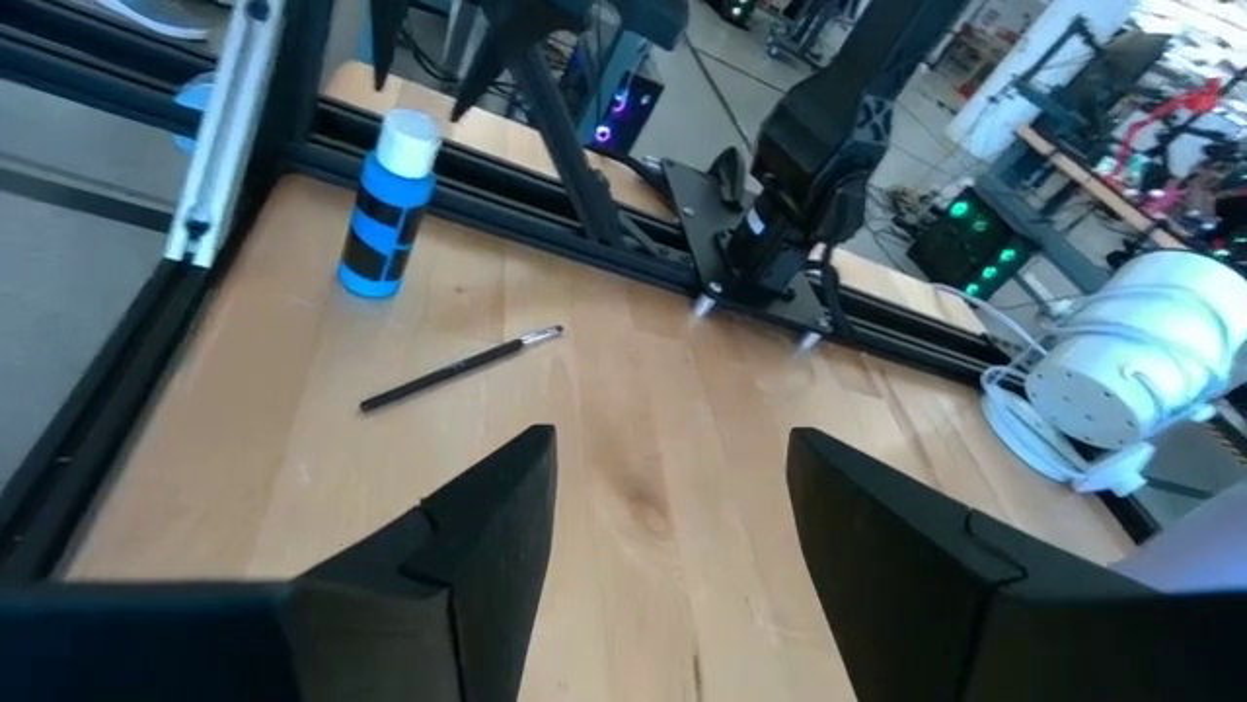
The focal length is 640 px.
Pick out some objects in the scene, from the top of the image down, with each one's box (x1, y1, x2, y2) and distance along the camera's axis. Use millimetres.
black computer tower: [559, 18, 664, 154], 2055 mm
blue paint bottle: [337, 109, 440, 298], 303 mm
black computer tower: [908, 187, 1037, 298], 3300 mm
white cable spool: [1025, 250, 1247, 448], 491 mm

